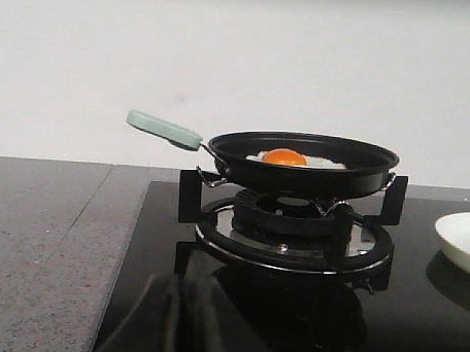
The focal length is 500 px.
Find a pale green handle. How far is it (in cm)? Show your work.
Location: (163, 128)
Endpoints: (127, 117), (201, 145)
Size in the image = sqrt((201 - 127)^2 + (145 - 117)^2) = 79 px
Real size ≈ 6.3 cm
Distance from the camera = focal length * real size / size in the image = 500 * 6.3 / 79 = 39.9 cm
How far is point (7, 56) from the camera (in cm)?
70.0
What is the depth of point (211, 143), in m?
0.46
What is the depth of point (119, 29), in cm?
68.7
